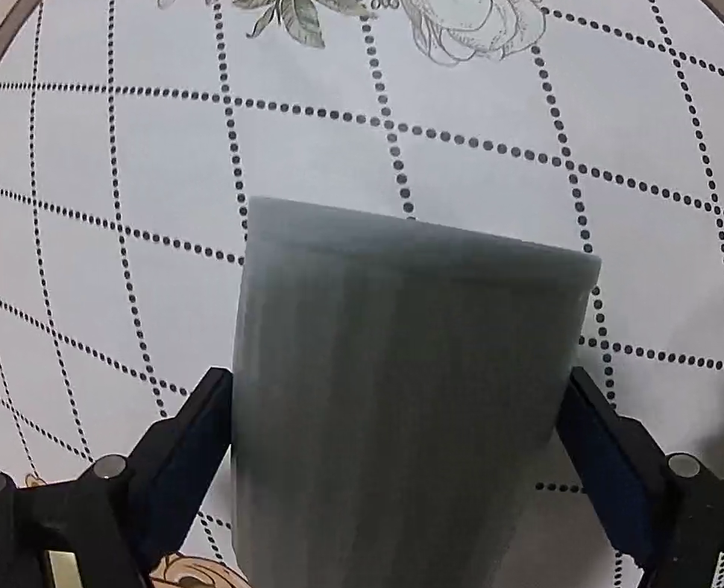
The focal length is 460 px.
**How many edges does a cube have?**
A cube has twelve edges.

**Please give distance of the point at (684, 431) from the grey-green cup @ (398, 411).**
~135 millimetres

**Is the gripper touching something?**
Yes, it is.

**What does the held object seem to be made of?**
Probably plastic.

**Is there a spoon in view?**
No, there isn't.

